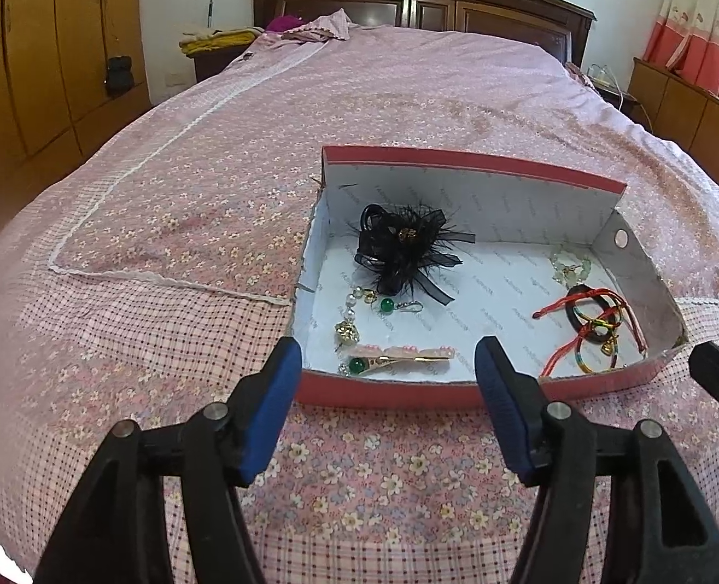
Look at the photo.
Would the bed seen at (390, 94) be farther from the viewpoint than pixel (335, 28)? no
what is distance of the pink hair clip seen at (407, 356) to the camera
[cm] 20.1 centimeters
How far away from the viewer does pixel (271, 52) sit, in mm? 1037 millimeters
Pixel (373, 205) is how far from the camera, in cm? 25.4 centimeters
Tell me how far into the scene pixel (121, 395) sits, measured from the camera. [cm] 18.3 centimeters
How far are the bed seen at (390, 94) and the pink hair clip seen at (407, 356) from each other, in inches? 23.4 inches
